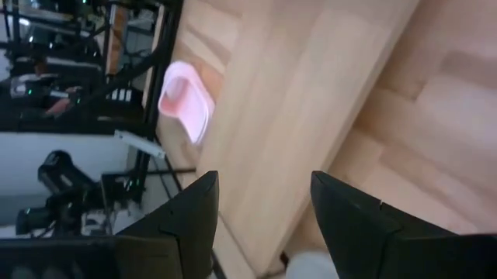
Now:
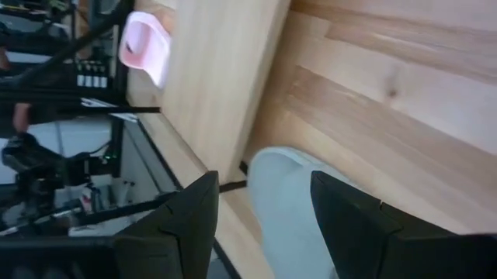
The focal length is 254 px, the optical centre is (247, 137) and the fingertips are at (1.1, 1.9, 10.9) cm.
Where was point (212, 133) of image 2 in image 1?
[253, 218]
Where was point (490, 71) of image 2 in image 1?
out of view
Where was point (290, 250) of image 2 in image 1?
out of view
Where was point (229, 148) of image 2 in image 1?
[274, 237]
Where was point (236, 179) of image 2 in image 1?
[274, 269]
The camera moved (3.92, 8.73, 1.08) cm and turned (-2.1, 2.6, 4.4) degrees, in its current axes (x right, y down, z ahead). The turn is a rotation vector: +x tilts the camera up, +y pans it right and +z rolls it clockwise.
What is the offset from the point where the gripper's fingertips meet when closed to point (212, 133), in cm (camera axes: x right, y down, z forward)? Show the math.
Same point in image 1: (253, 218)
Lens distortion: small
Corrected for the turn = (253, 218) rotated by (2.1, -2.6, -4.4) degrees = (247, 208)
Shift in y = 208 - 133 = 75 px
Pixels from centre = 208 - 137 = 71 px
Depth = (focal length * move down - pixels from centre * move ahead) / shift = (254 * 8.73 - 71 * 1.08) / 75 = (2217.42 - 76.68) / 75 = 2140.74 / 75 = 28.5 cm
Right of the camera = (x - centre x) * depth / focal length = (212 - 247) * 28.5 / 254 = -3.9 cm
Down from the camera = (y - centre y) * depth / focal length = (133 - 137) * 28.5 / 254 = -0.4 cm
From the fingertips = (right, down, depth) - fingertips = (-3.9, -0.4, 28.5) - (1.1, 1.9, 10.9) = (-5.0, -2.3, 17.6) cm
Between the fingers? no
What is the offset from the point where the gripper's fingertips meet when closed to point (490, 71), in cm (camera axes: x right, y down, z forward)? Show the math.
Same point in image 1: out of view, so can't triangulate
Depth ~ 14.1 cm
Right of the camera ~ 13.7 cm
Down from the camera ~ -3.7 cm
From the fingertips = (right, down, depth) - fingertips = (13.7, -3.7, 14.1) - (1.1, 1.9, 10.9) = (12.6, -5.6, 3.2) cm
Between the fingers? no
